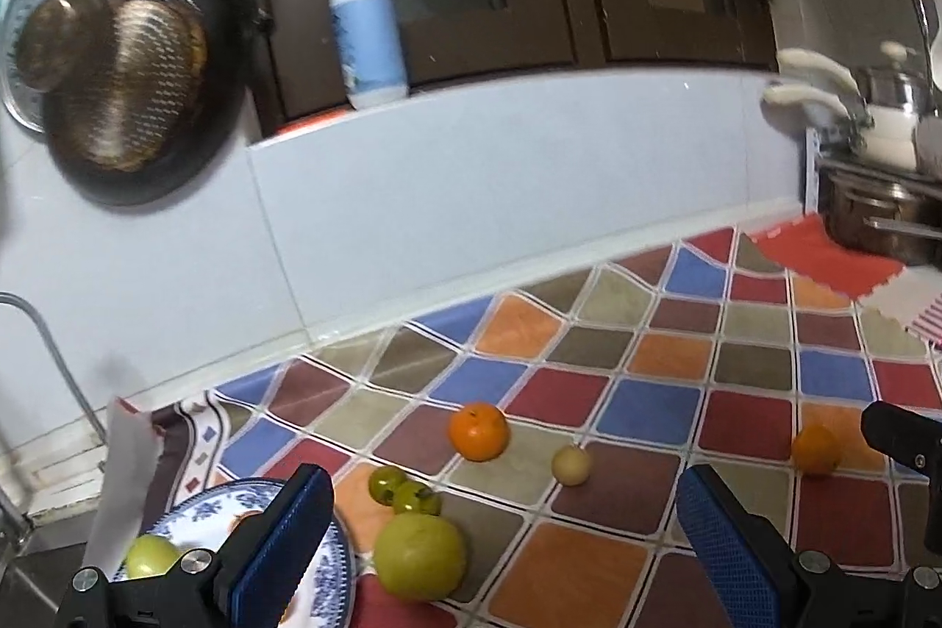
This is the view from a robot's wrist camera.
### Would denying that the pale green round fruit at <418, 558> is to the right of the dull yellow round fruit at <573, 462> be a mistake?
No.

### Reading the image from its top edge downward, does the pale green round fruit at <418, 558> come before the small orange tangerine at <479, 429>?
No.

### Which should a helper touch first if told to work through the objects from left to right in this photo, the dull yellow round fruit at <573, 462> or the pale green round fruit at <418, 558>?
The pale green round fruit.

### In a nearest-first ordering of the pale green round fruit at <418, 558> and the small orange tangerine at <479, 429> by distance from the camera, would placing the small orange tangerine at <479, 429> first be wrong or correct?
Wrong.

